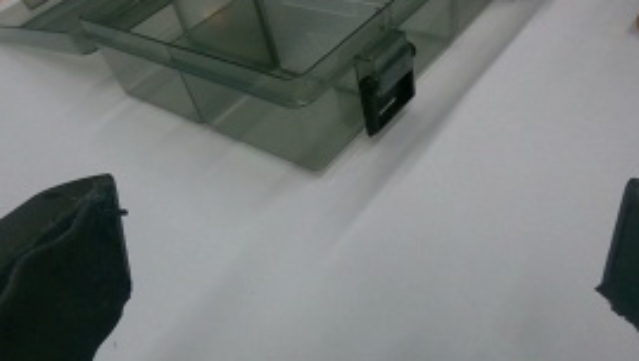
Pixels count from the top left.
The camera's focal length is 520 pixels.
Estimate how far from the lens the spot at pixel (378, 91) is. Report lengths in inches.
7.1
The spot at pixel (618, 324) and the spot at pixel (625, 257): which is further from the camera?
spot at pixel (618, 324)
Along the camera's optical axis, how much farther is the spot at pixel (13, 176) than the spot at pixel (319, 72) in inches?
2.5
